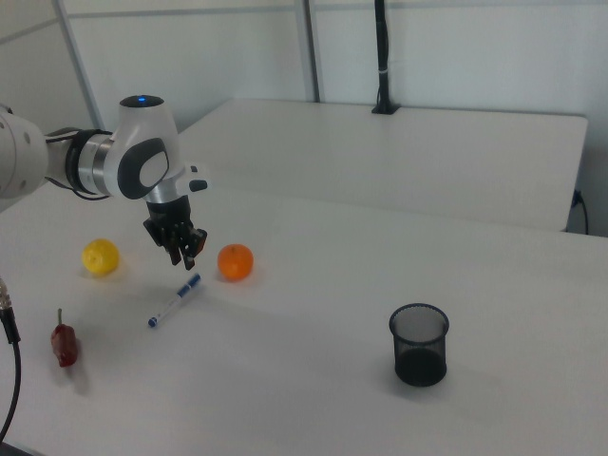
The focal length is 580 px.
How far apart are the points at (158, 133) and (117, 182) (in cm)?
11.2
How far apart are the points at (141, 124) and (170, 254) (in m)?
0.316
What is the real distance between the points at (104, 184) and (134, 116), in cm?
11.9
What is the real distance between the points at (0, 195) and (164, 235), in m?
0.439
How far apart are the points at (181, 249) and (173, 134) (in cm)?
24.5
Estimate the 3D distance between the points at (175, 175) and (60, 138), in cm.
19.2
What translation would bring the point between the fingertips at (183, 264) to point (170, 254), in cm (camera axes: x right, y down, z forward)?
-2.2, -2.2, -1.9
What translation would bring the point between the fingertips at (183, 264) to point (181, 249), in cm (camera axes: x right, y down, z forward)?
0.7, -3.2, -4.9
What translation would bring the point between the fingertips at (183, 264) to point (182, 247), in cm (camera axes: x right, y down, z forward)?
1.1, -3.6, -5.9
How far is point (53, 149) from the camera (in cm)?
88.3
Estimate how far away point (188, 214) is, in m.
1.075
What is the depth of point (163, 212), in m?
1.037
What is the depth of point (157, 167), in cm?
92.4
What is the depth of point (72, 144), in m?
0.906
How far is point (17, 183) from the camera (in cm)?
67.9
